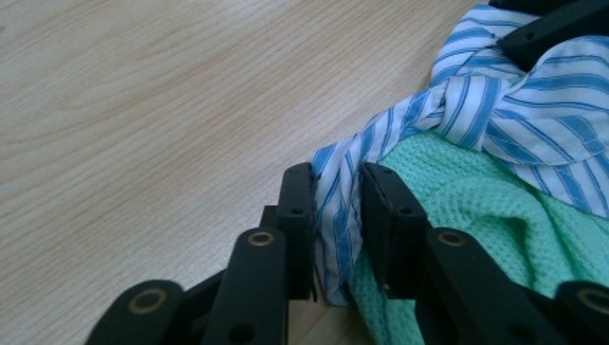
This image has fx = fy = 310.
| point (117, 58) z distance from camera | 12.9 centimeters |
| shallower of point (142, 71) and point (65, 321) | point (65, 321) |
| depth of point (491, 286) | 5.3 centimeters |
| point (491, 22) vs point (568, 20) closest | point (568, 20) |
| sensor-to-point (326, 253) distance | 8.8 centimeters |
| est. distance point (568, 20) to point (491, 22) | 2.8 centimeters |
